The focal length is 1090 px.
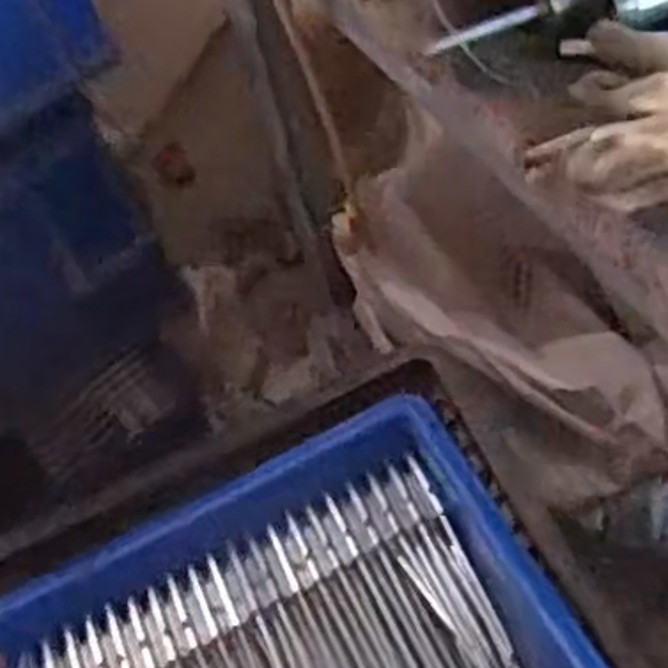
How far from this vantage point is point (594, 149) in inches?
15.50

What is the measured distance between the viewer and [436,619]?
24.01 inches

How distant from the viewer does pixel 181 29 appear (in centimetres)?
119.5

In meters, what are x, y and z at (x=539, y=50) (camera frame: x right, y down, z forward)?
(0.090, -0.124, 0.465)

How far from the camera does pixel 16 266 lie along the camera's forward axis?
759 mm

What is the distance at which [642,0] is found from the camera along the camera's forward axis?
450 millimetres

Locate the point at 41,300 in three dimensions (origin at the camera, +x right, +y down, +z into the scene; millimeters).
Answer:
(-214, -26, 804)

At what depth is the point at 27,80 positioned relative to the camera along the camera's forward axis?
69.4 cm

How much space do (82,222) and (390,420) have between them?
0.921 ft

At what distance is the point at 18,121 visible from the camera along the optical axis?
707 millimetres

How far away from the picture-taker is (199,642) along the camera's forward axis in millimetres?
595

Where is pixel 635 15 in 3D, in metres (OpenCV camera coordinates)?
(0.128, -0.136, 0.451)

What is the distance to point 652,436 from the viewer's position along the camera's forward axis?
29.16 inches
